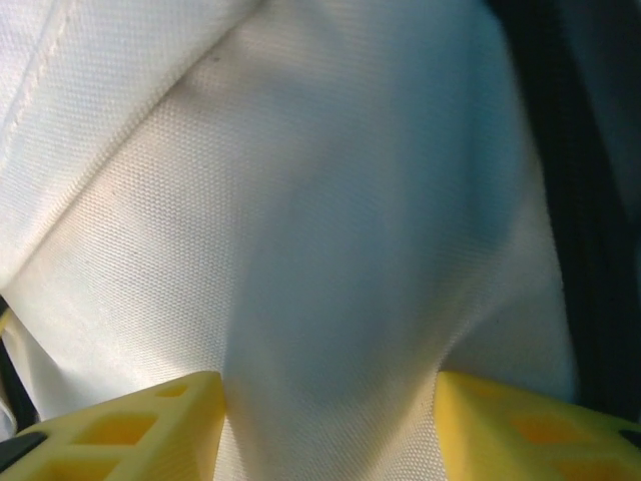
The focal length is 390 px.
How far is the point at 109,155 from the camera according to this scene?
93mm

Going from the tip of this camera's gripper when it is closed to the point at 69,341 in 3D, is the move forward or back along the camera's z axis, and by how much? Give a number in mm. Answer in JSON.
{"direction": "forward", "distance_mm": 41}

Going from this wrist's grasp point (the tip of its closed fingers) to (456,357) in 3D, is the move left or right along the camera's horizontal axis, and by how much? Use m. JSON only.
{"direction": "right", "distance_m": 0.028}

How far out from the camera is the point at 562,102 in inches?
2.62

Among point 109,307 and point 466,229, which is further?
point 109,307

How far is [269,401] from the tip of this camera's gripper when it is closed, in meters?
0.01

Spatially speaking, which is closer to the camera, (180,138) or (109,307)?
(180,138)

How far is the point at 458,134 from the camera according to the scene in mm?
72

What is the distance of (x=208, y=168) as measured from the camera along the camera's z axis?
8.5 cm

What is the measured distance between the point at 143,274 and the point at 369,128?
6.8cm

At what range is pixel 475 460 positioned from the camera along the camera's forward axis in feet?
0.23

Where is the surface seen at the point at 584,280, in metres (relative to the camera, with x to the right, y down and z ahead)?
(0.050, 0.007, 0.074)

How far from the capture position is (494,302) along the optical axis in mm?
81

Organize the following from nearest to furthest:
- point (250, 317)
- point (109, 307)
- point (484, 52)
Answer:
1. point (484, 52)
2. point (250, 317)
3. point (109, 307)

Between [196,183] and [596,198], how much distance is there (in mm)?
79

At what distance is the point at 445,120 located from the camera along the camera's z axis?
0.07m

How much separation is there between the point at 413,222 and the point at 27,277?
12.8 cm

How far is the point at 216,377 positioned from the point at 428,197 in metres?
0.06

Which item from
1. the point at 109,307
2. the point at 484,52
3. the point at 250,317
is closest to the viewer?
the point at 484,52

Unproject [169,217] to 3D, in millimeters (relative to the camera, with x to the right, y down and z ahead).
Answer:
(-36, -6, 92)

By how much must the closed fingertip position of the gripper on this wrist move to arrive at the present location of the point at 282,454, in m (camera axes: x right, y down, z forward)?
(-0.011, 0.016, 0.001)

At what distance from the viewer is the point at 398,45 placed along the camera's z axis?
0.07 metres

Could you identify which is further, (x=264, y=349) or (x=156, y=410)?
(x=264, y=349)

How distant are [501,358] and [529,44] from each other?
0.200ft

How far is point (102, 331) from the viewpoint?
0.12 m

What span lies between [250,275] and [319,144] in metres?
0.03

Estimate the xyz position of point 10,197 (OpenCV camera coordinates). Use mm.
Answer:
(-89, -13, 111)
